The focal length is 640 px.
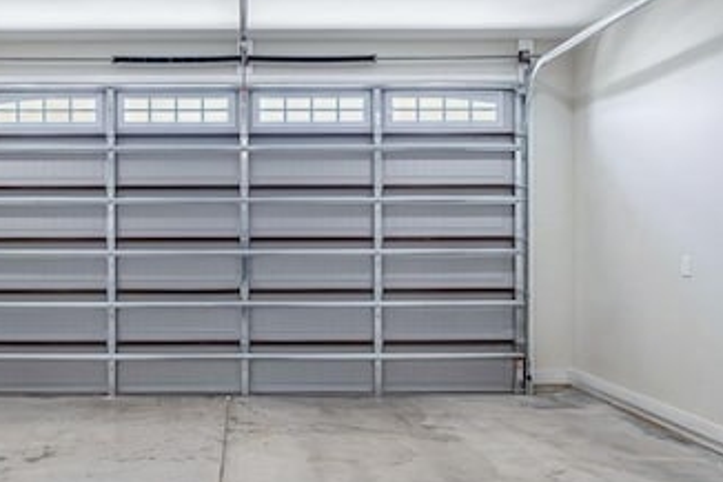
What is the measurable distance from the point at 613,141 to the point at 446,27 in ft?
5.25

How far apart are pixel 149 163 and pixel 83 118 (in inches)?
27.9

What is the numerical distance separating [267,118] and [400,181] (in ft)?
4.20

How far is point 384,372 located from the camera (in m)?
5.70

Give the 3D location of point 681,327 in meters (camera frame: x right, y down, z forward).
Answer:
(2.05, 0.57, 4.77)

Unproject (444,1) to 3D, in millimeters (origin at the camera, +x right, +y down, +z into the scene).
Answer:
(571, -1777, 4965)

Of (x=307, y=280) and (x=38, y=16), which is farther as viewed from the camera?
(x=307, y=280)

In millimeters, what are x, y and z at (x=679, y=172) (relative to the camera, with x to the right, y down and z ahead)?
(2050, -460, 4784)

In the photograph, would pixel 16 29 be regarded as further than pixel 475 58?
No

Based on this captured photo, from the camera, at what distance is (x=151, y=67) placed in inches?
210

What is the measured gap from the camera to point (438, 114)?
5857 millimetres

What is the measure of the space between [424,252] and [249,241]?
1509 millimetres

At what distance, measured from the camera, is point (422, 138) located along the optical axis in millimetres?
5794

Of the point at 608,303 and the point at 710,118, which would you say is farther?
the point at 608,303

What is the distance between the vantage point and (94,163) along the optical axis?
17.2ft

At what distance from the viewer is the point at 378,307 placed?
5.63 m

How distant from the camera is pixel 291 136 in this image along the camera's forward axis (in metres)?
5.59

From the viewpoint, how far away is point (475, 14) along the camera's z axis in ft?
17.4

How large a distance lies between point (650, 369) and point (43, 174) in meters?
5.01

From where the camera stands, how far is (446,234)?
5822mm

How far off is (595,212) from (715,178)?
1407 mm
